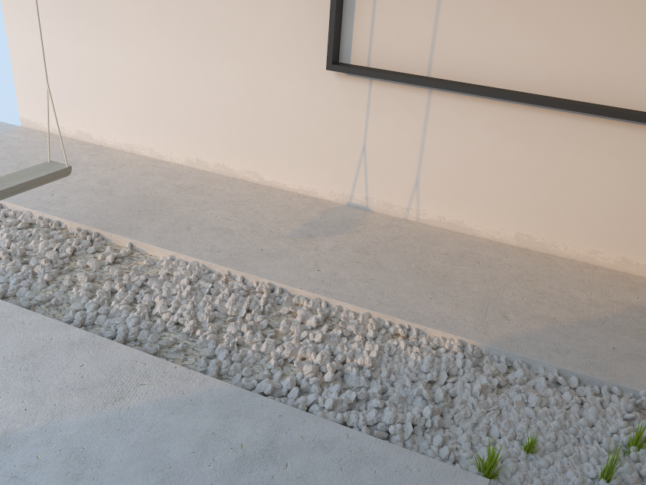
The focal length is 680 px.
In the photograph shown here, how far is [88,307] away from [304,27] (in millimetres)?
1927

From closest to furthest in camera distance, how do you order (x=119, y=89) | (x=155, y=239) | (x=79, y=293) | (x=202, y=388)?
(x=202, y=388) → (x=79, y=293) → (x=155, y=239) → (x=119, y=89)

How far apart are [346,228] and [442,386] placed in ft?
4.54

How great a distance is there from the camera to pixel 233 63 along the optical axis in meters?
4.06

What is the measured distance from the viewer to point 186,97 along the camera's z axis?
14.1ft

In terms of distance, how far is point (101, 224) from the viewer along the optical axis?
3551 millimetres

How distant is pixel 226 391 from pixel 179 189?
2097 millimetres

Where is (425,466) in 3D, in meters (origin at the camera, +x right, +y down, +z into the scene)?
(0.31, 0.67, 1.96)

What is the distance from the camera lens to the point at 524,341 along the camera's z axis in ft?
9.08

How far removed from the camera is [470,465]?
2.09 meters

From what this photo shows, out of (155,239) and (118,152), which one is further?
(118,152)

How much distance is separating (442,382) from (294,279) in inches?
36.1

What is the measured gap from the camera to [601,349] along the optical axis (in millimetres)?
2746

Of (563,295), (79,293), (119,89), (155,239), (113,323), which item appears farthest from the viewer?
(119,89)

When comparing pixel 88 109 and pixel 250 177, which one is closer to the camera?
pixel 250 177

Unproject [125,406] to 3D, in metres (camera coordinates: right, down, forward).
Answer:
(-0.63, 0.52, 2.12)

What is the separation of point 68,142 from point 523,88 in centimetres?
304

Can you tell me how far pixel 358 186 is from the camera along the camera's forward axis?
396cm

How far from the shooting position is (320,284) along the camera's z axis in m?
3.10

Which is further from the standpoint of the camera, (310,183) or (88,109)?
(88,109)

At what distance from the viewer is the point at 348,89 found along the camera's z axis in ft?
12.4

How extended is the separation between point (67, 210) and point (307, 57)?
1.54 metres

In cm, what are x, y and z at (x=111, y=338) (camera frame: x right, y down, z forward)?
(-83, 38, 264)
